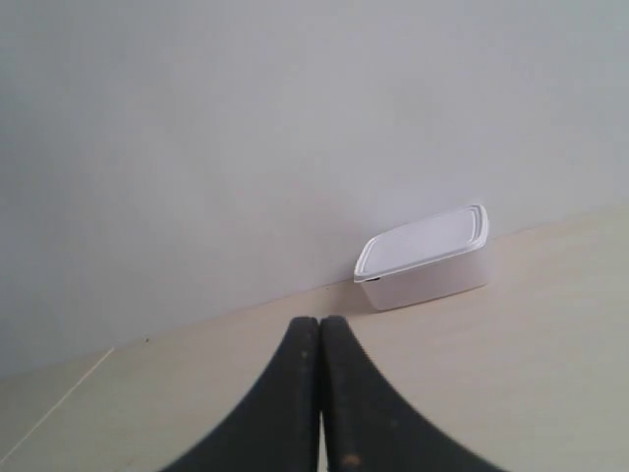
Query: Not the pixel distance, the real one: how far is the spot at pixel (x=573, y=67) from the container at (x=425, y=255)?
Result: 272 mm.
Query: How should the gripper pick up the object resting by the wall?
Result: Grip it gently by its opposite sides and keep it level, so that it isn't squeezed out of shape or tipped.
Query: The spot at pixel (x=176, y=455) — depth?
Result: 588 mm.
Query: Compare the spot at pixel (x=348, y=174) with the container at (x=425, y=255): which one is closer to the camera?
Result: The container at (x=425, y=255).
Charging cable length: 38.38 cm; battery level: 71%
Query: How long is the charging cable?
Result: 38.38 cm
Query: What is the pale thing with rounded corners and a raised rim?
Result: It looks like a plastic food container or tub.
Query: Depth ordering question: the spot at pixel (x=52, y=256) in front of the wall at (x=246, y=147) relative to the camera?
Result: No.
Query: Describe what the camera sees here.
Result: A whitish plastic container sits on a pale, light tan surface, close to a plain grey-white wall. The dark tips of a gripper reach in from the bottom of the picture, and the view is tilted. The rest of the surface is mostly bare.
